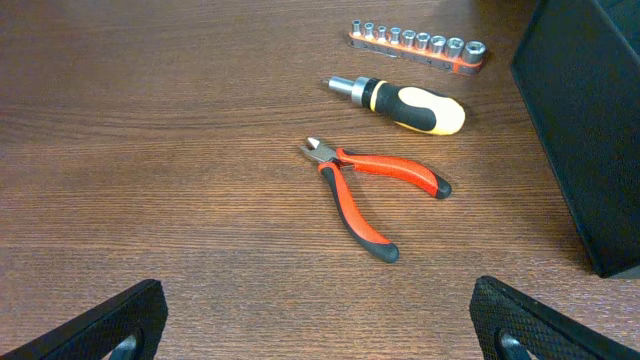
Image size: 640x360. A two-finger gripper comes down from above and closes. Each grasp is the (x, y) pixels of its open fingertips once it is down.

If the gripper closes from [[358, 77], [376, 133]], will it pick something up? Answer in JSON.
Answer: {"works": true}

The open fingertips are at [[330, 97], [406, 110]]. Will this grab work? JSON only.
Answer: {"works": false, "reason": "finger_hits_object"}

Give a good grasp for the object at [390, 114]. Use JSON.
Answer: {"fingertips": [[344, 122], [372, 75]]}

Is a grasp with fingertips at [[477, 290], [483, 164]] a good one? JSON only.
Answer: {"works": false, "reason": "misses"}

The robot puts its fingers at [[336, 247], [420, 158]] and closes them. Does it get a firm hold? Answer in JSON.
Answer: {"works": true}

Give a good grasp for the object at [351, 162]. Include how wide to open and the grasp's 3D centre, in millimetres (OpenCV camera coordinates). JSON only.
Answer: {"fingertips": [[325, 233], [406, 151]], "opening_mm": 85, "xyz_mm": [33, 7, 224]}

